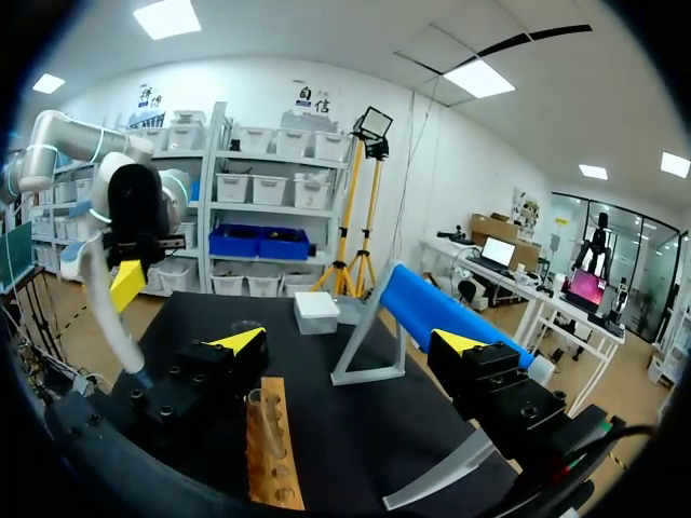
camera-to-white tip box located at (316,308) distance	59 cm.
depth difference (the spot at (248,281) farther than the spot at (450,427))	159 cm.
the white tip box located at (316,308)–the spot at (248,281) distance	154 cm.
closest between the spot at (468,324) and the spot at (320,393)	The spot at (468,324).
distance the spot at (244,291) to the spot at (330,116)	200 cm.
